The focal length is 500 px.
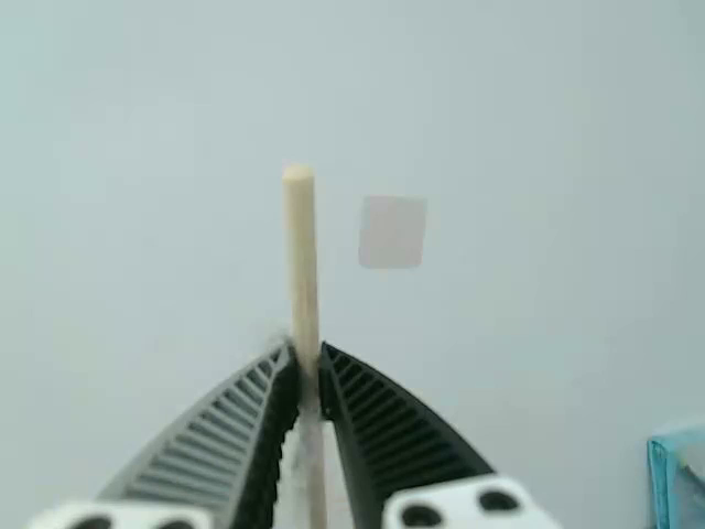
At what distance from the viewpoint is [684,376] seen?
513 mm

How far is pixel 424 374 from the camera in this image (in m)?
0.43

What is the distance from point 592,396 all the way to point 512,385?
0.304 feet

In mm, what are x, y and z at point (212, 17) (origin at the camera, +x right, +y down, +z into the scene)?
(-90, -162, 324)

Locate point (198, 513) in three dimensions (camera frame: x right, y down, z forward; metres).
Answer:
(-0.021, 0.034, 0.070)

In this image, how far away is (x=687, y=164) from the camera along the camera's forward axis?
442 mm

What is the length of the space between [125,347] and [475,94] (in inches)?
12.70

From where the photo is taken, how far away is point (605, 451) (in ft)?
1.69

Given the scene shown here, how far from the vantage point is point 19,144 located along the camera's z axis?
0.32 m

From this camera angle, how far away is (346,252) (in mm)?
389

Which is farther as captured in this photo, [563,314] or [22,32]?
[563,314]

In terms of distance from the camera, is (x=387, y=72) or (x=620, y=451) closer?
(x=387, y=72)

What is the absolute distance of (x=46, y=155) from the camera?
1.048 feet

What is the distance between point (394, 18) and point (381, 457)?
0.34m

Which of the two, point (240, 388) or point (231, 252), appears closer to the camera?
point (240, 388)

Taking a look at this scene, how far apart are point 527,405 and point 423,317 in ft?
0.48

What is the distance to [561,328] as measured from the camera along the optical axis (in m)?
0.46

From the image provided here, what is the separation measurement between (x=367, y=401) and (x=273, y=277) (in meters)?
0.28

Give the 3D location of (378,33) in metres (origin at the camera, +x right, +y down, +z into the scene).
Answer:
(0.020, -0.165, 0.354)

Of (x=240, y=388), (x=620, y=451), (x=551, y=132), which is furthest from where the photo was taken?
(x=620, y=451)

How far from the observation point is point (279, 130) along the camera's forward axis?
0.35 m

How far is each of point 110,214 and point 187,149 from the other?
0.07m

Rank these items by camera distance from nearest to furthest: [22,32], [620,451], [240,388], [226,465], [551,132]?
1. [226,465]
2. [240,388]
3. [22,32]
4. [551,132]
5. [620,451]
